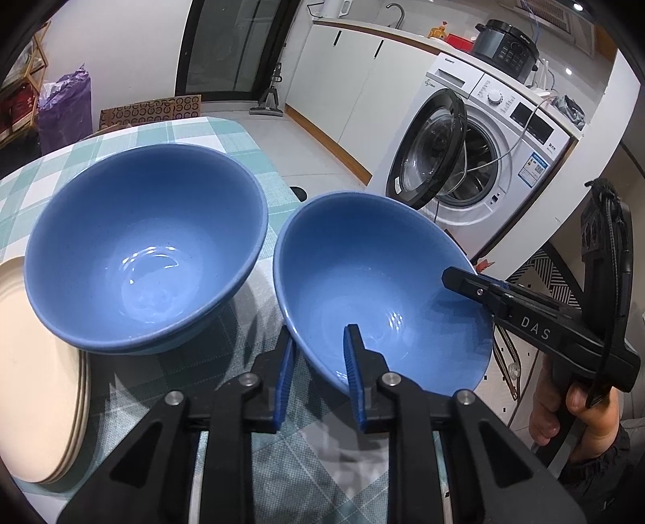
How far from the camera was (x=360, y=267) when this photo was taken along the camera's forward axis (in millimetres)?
228

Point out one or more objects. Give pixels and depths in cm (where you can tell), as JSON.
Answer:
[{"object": "single blue bowl", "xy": [363, 282], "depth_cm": 22.8}, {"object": "washing machine", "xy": [476, 161]}, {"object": "table", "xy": [262, 443], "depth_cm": 13.9}]

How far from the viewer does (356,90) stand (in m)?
1.137

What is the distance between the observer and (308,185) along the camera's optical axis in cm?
116.6

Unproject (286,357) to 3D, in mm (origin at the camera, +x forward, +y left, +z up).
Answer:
(93, 14, -36)

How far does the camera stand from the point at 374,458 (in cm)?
15.1

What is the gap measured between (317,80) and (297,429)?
1858 millimetres

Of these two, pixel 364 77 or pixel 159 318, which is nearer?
pixel 159 318

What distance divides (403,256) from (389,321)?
6.1 centimetres

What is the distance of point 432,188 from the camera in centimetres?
58.6

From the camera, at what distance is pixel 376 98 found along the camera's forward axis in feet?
3.469

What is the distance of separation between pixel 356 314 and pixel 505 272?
0.892 metres

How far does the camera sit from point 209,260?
0.605 feet

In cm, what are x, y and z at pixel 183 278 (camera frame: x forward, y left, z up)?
(17.8, 11.1, -0.9)

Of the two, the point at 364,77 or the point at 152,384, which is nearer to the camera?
the point at 152,384

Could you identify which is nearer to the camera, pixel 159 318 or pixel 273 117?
pixel 159 318

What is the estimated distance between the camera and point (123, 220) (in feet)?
0.531

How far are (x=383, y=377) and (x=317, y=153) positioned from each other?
1548 millimetres
